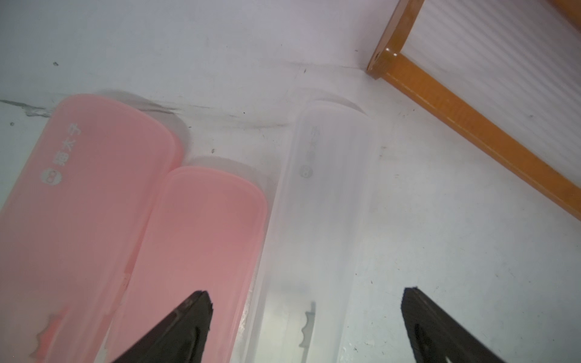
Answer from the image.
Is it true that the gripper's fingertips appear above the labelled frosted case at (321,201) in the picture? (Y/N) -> N
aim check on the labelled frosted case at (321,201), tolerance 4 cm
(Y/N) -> Y
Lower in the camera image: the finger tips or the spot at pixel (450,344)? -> the spot at pixel (450,344)
